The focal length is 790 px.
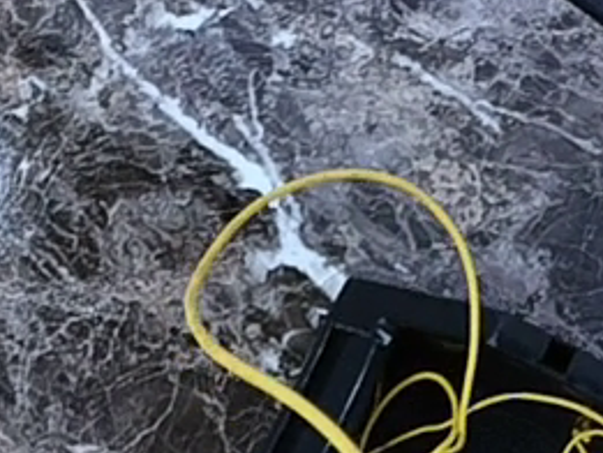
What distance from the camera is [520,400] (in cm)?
24.2

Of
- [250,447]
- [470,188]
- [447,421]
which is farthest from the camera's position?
[470,188]

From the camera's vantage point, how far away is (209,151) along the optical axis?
0.276 meters

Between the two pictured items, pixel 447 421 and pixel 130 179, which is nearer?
pixel 447 421

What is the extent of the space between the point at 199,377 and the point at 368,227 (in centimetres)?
7.6

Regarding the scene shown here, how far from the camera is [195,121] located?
0.279 m

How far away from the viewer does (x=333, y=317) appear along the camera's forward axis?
0.749 feet

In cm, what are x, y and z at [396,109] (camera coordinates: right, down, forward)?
(3.3, -4.2, 27.9)

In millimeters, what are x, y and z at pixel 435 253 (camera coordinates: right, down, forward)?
(45, 9, 266)

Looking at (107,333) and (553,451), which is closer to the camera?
(553,451)

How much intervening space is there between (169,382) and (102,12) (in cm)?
14.0

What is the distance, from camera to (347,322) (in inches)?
8.84

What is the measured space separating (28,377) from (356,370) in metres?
0.117

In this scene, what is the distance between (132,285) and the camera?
26.5cm

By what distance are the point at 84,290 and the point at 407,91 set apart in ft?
0.438

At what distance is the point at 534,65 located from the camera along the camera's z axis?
11.14 inches

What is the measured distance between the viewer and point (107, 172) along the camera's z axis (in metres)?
0.275

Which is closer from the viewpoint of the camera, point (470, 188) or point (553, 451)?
point (553, 451)

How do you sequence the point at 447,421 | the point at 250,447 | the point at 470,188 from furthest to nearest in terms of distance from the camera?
1. the point at 470,188
2. the point at 250,447
3. the point at 447,421

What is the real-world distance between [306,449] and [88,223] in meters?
0.112

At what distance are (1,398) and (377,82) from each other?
0.568 feet

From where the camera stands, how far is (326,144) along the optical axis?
27.6 centimetres

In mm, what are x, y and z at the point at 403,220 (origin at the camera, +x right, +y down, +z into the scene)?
(35, -2, 269)
